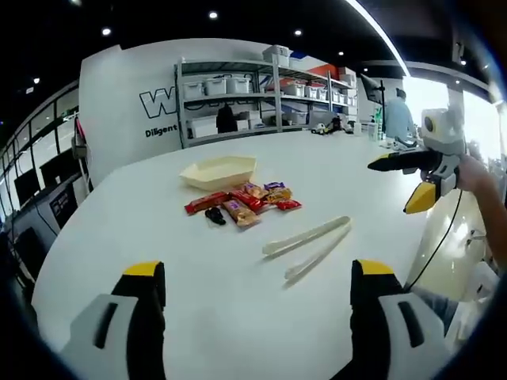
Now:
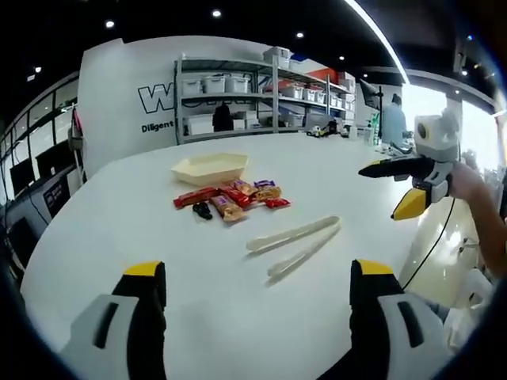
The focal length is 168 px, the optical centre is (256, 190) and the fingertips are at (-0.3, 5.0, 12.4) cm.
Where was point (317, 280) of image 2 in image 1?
[330, 281]
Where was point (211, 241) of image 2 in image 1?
[223, 246]
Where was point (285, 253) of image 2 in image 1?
[299, 256]
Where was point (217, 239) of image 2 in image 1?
[230, 244]
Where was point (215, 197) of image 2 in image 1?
[226, 202]
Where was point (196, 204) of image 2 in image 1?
[208, 210]
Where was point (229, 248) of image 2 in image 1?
[242, 253]
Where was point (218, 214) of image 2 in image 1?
[231, 219]
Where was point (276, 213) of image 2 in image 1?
[288, 215]
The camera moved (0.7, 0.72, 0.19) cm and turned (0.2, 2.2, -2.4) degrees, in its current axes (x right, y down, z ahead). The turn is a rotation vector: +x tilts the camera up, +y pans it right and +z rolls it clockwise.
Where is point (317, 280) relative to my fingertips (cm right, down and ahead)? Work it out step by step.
Same point in image 1: (330, 281)
Lens distortion: too large to triangulate
Depth ~ 14.5 cm
Right of the camera ~ 6.2 cm
Down from the camera ~ 9.2 cm
From the fingertips = (right, down, depth) - fingertips = (6.2, 9.2, 14.5) - (-0.3, 5.0, 12.4) = (6.5, 4.2, 2.1) cm
If I closed now, would that point be between the fingertips? no
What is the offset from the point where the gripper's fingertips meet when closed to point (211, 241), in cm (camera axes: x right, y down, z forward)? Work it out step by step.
Same point in image 1: (223, 246)
Lens distortion: small
With the camera's turn undone = (223, 246) rotated by (-0.2, -2.2, 2.4) degrees = (214, 246)
Disparity in y = 246 - 241 = 5 px, too small to triangulate
Depth ~ 20.5 cm
Right of the camera ~ -5.9 cm
Down from the camera ~ 6.6 cm
From the fingertips = (right, down, depth) - fingertips = (-5.9, 6.6, 20.5) - (-0.3, 5.0, 12.4) = (-5.6, 1.6, 8.1) cm
If I closed now, would that point be between the fingertips? no
